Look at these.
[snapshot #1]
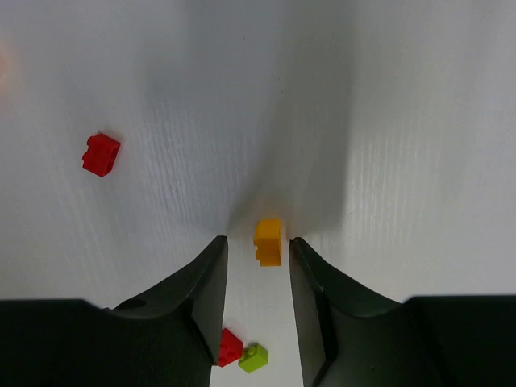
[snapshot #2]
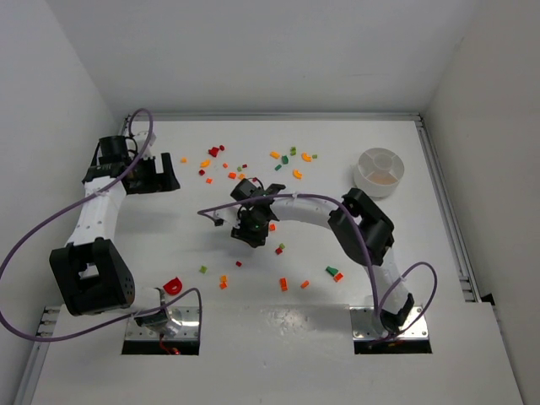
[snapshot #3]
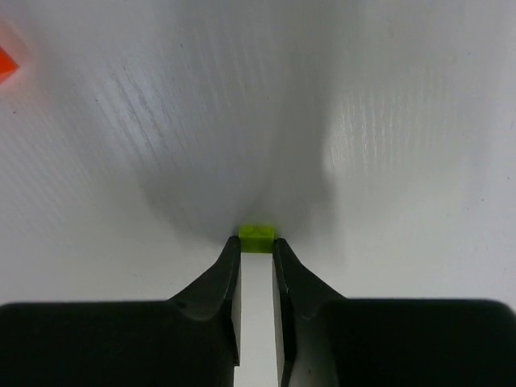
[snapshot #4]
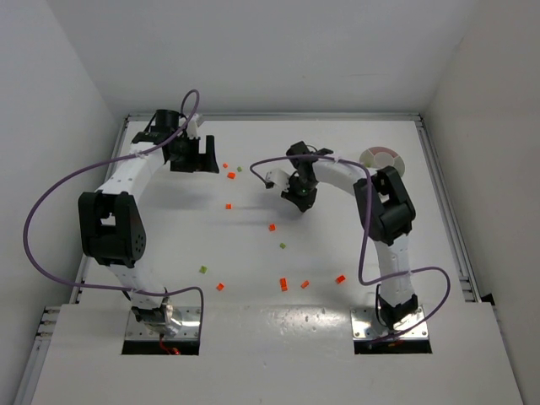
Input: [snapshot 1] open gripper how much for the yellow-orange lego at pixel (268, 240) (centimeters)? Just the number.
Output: 1.2
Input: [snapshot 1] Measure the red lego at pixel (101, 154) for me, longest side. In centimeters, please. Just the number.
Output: 1.8
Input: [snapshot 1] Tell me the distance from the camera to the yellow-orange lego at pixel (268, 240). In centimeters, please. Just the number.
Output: 14.2
